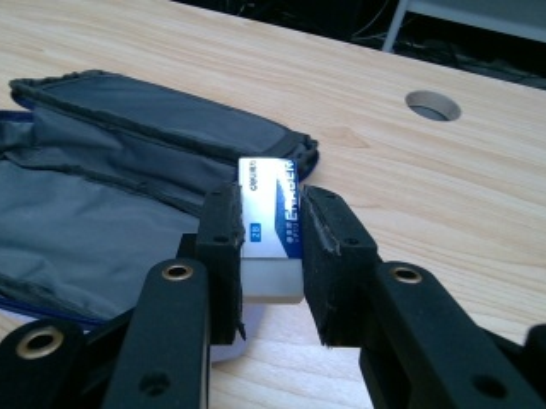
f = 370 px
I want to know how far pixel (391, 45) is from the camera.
1588mm
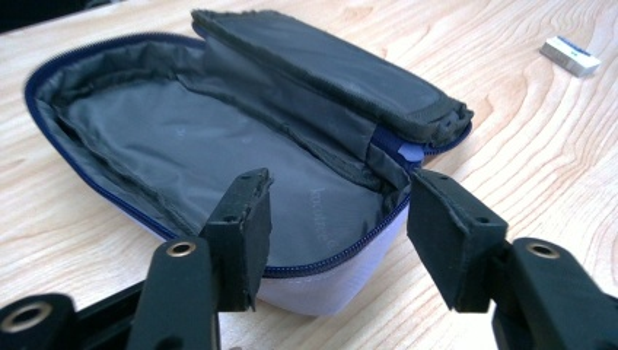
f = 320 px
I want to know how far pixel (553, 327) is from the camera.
49mm
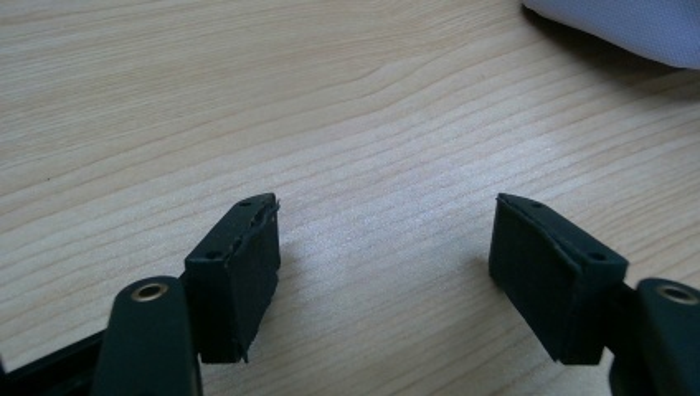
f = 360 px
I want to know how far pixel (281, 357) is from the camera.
94mm
